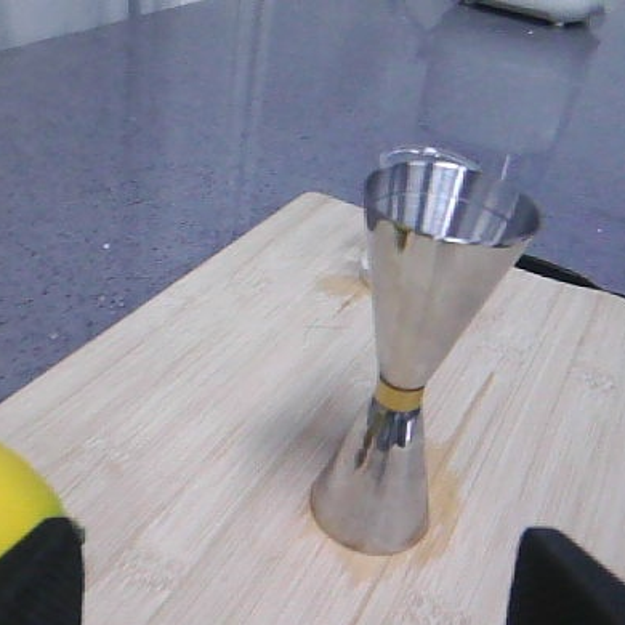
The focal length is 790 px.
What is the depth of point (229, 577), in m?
0.239
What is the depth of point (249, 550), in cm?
24.7
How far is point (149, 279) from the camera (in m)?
0.402
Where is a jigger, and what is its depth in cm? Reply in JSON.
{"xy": [443, 263], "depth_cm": 19.8}
